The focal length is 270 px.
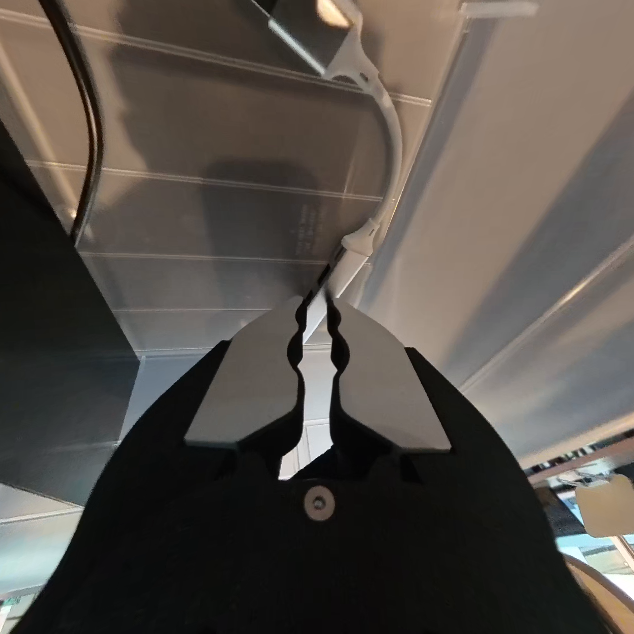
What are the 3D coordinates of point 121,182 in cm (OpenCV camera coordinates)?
(-7.1, -4.9, 9.6)

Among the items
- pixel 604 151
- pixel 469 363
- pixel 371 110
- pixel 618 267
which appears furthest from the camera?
pixel 469 363

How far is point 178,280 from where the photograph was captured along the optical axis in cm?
13.1

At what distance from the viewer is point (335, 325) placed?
114mm

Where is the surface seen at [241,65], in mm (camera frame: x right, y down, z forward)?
(-22, -75, 79)

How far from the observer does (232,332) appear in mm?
166

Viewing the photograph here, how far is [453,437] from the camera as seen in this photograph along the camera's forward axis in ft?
0.219

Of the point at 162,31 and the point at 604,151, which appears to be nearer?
the point at 162,31

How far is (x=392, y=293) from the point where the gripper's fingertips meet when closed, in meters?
0.050

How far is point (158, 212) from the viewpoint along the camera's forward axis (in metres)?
0.106

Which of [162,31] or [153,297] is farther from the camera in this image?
[153,297]

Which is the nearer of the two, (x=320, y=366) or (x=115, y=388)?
(x=115, y=388)

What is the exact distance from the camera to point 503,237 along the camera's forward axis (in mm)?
147

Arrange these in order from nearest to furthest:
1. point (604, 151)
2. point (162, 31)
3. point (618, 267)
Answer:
point (162, 31), point (604, 151), point (618, 267)

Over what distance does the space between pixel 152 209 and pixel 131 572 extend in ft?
0.359

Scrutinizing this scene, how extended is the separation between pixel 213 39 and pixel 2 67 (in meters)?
0.057

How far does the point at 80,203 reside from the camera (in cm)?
9.7

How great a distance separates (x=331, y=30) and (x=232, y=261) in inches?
3.44

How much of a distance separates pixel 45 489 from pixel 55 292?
66mm

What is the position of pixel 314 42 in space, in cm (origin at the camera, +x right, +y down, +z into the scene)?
(-0.1, -7.5, 7.2)

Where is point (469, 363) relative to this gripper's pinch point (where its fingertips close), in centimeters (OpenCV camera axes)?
(14.3, 5.2, 10.6)

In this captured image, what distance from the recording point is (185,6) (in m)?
0.069

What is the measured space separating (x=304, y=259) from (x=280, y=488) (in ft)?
0.339

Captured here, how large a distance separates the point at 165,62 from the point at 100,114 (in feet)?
0.085

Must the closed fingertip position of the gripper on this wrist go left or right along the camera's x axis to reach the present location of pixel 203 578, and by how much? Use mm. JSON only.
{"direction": "left", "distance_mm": 18}

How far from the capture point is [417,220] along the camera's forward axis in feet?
0.424

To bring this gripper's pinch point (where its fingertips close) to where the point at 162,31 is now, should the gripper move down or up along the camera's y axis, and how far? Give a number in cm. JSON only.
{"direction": "up", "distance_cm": 6.9}
